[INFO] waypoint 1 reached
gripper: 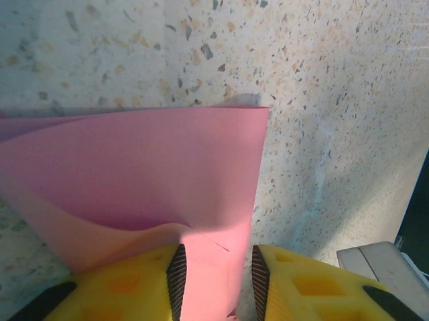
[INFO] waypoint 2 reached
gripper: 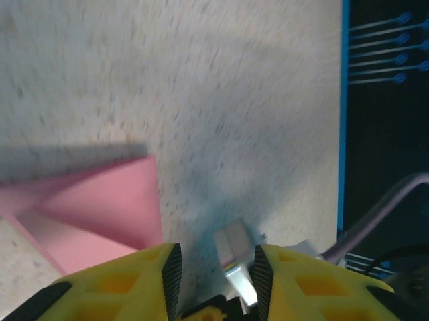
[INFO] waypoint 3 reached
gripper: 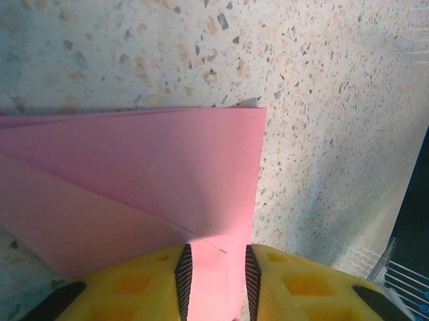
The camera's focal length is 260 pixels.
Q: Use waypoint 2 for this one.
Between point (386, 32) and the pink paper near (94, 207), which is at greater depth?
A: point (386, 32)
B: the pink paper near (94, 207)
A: A
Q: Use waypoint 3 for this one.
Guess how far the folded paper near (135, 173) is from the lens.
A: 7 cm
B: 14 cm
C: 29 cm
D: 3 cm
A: A
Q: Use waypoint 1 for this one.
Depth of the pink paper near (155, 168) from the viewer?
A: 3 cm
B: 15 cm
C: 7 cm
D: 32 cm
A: C
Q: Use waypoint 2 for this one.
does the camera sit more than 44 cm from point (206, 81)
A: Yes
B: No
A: B
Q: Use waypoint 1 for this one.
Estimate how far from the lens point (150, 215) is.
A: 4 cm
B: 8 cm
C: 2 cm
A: B
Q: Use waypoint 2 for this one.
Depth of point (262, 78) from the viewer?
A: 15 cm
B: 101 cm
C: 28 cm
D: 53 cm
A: C
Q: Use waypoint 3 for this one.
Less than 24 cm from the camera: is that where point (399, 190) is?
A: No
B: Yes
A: A
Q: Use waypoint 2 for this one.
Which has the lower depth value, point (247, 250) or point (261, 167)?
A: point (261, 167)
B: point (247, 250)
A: B
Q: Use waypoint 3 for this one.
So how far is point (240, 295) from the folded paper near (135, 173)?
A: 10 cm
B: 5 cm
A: A
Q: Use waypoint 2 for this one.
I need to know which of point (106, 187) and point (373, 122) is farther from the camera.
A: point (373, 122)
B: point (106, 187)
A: A
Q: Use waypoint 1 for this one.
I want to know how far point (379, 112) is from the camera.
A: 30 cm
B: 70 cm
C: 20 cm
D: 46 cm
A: C
